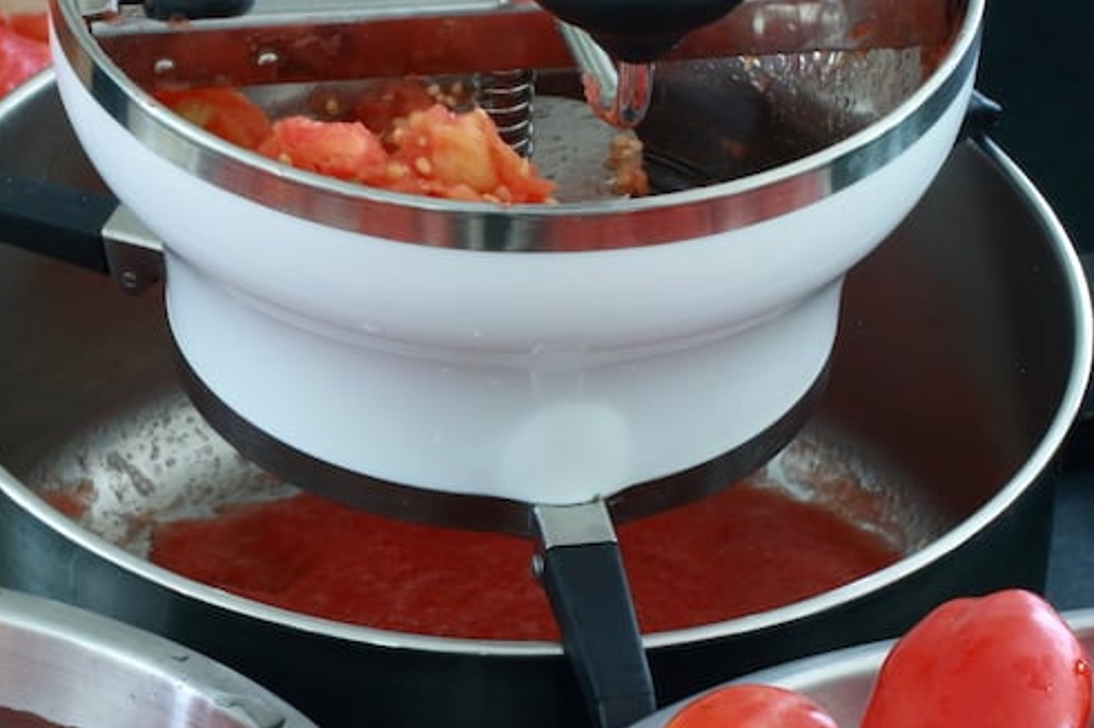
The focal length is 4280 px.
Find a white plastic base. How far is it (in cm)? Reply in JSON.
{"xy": [504, 326], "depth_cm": 99.5}
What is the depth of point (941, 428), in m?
1.201
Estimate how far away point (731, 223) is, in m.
0.980
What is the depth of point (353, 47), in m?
1.063
